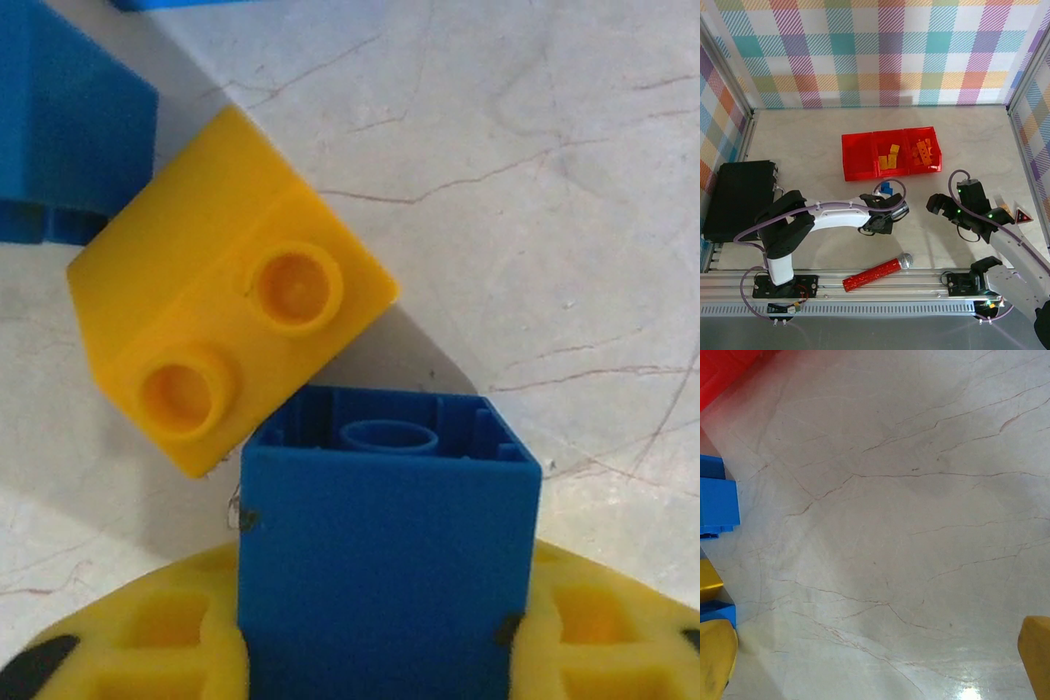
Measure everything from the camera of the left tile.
Quick one: is the yellow lego at pixel (227, 348) under 0.01 m wide? Answer yes or no.

no

The blue lego at pixel (388, 533) is how far from the camera, in m? A rough figure will do. Digits only.

0.06

